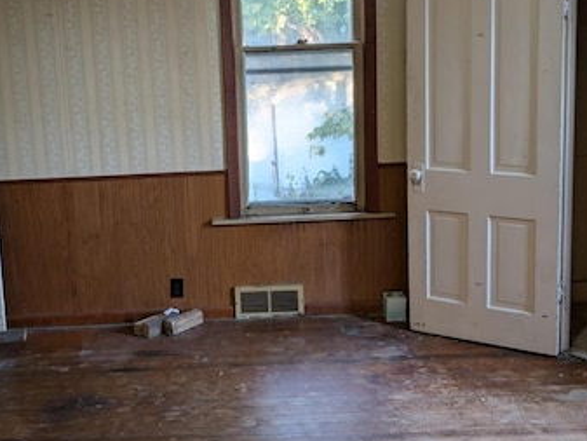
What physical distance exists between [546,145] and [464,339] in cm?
113

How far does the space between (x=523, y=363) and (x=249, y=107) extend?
1996 millimetres

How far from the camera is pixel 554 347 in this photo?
12.6ft

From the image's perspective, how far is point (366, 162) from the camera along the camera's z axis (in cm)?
429

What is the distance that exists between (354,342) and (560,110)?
5.20 ft

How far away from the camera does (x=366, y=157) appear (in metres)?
4.28

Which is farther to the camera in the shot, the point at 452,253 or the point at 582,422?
the point at 452,253

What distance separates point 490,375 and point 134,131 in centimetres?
230

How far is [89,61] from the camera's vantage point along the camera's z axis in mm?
4093

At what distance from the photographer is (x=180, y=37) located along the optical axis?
4107 millimetres

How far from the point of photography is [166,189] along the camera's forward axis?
428 centimetres

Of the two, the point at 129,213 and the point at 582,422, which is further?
the point at 129,213

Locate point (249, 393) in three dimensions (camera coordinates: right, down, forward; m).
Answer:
(-0.21, 0.80, 3.50)

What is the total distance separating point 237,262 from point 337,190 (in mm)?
725

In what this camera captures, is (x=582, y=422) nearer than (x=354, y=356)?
Yes

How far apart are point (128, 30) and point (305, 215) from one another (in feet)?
4.83

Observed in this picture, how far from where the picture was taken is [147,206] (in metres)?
4.30

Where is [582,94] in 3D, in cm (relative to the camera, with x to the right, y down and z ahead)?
(170, -75, 444)

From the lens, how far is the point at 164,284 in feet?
14.4

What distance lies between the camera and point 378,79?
4.18 m

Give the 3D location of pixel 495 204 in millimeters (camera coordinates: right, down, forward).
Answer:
(1023, -84, 3832)
